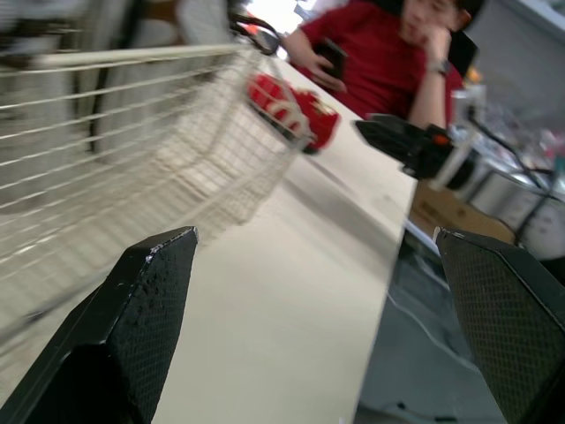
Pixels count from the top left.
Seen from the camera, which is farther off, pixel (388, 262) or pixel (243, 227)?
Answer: Pixel (388, 262), by depth.
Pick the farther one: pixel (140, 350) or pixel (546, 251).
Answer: Pixel (546, 251) is deeper.
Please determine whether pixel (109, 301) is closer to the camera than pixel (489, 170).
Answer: yes
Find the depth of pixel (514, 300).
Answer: About 0.067m.
